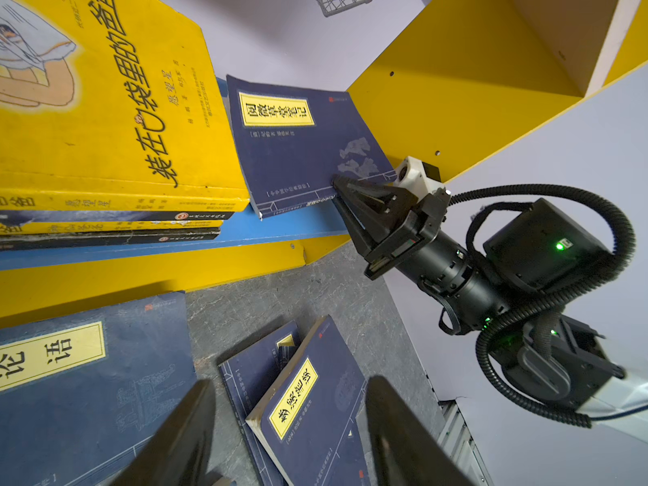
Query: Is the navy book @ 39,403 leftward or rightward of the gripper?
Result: left
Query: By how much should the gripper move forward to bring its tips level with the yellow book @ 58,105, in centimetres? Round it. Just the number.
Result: 8
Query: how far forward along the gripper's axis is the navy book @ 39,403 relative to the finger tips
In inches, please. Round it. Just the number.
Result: 3
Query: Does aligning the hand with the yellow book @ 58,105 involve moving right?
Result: no
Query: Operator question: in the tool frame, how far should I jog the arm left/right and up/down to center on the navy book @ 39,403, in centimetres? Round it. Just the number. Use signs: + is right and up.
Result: -19, -11
